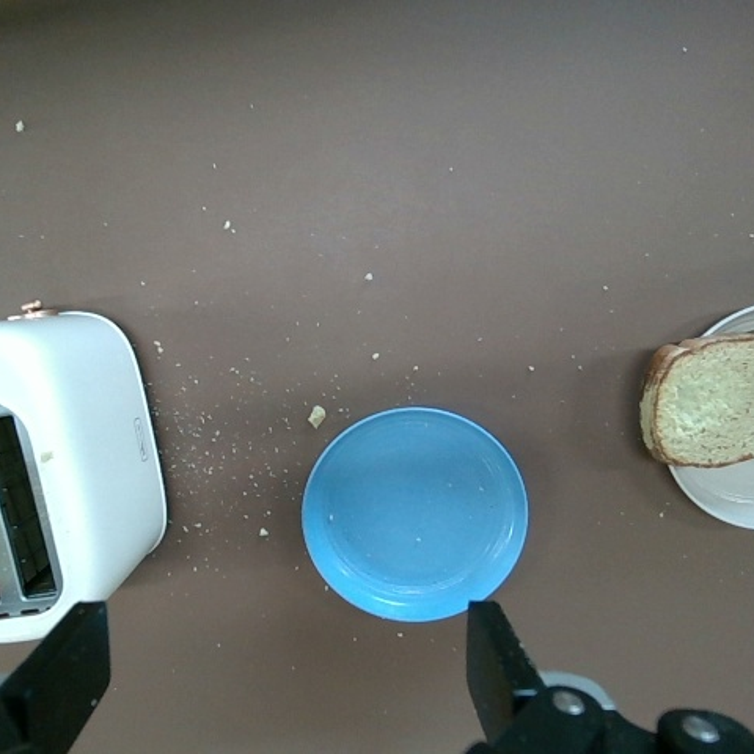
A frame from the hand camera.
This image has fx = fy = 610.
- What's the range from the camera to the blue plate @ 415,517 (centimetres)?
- 55.3 centimetres
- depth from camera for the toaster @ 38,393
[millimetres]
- 394 millimetres
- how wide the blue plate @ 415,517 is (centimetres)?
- 19.7 centimetres
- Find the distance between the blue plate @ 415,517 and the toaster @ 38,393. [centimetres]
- 33.2 centimetres
